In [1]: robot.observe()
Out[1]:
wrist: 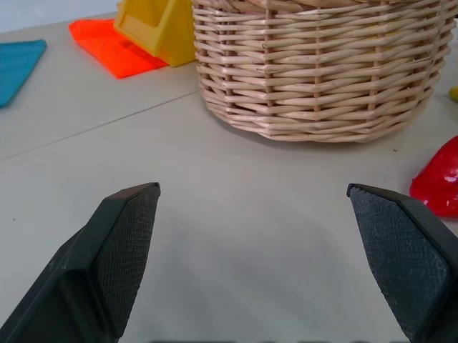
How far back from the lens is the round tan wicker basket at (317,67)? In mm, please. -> Relative to the camera, the round tan wicker basket at (317,67) sits at a depth of 175 mm.
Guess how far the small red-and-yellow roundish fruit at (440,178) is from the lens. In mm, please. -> The distance from the camera to the small red-and-yellow roundish fruit at (440,178) is 158 mm.
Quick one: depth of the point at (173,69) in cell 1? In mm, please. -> The estimated depth of the point at (173,69) in cell 1 from the camera is 343 mm.
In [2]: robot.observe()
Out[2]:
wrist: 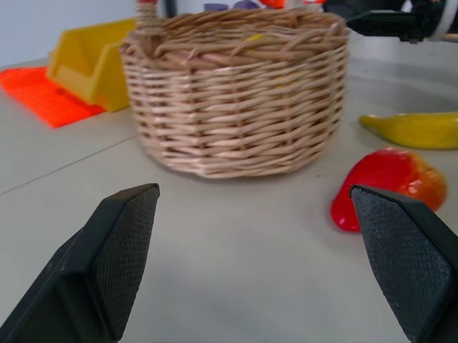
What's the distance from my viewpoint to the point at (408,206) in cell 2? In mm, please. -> The estimated depth of the point at (408,206) in cell 2 from the camera is 74 mm.
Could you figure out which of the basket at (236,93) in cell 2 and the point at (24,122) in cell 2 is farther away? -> In terms of distance to the camera, between the basket at (236,93) in cell 2 and the point at (24,122) in cell 2 the larger belongs to the point at (24,122) in cell 2.
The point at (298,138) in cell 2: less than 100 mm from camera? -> no
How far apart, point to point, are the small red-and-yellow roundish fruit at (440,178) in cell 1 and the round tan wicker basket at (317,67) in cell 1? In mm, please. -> The distance of the small red-and-yellow roundish fruit at (440,178) in cell 1 from the round tan wicker basket at (317,67) in cell 1 is about 96 mm.
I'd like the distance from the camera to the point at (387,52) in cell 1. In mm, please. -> Along the camera's viewing axis, the point at (387,52) in cell 1 is 167 mm out.
